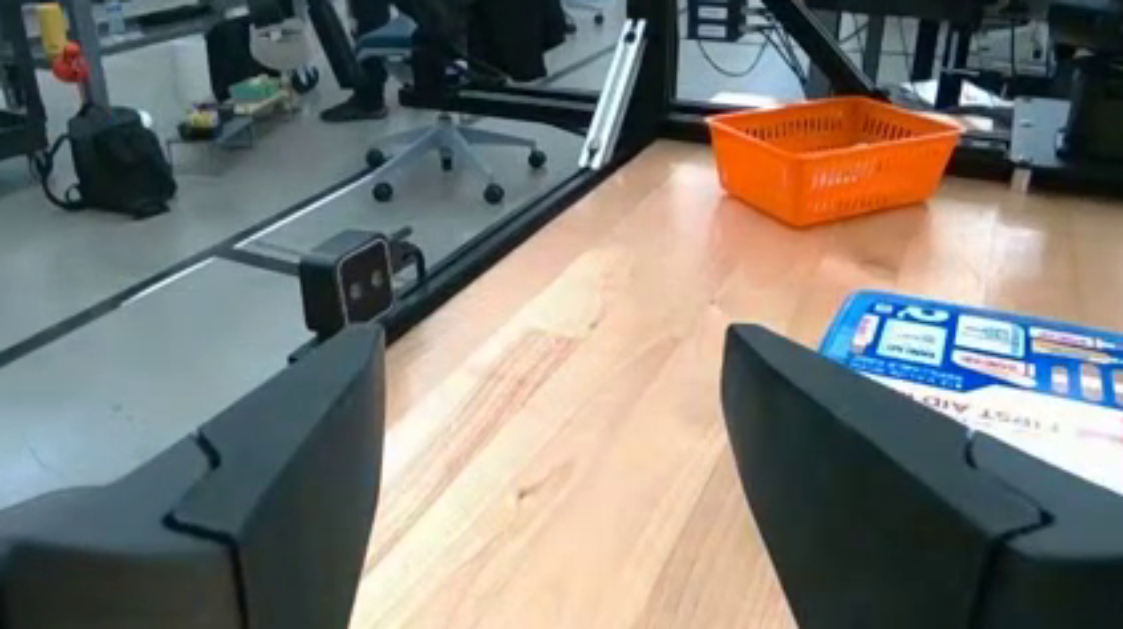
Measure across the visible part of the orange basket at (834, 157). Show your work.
Real span: about 16.5 cm
Edge pixels: (720, 177), (956, 142)
Span in pixels = sqrt((956 - 720)^2 + (177 - 142)^2) = 239 px
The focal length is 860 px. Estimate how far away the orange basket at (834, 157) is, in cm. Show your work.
Depth = focal length * real span / span in pixels = 860 * 16.5 / 239 = 59.4 cm
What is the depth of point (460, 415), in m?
0.421
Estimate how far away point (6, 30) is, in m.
2.940
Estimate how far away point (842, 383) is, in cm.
8.7
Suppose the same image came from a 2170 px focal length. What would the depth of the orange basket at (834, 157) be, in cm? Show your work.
Depth = focal length * real span / span in pixels = 2170 * 16.5 / 239 = 149.8 cm
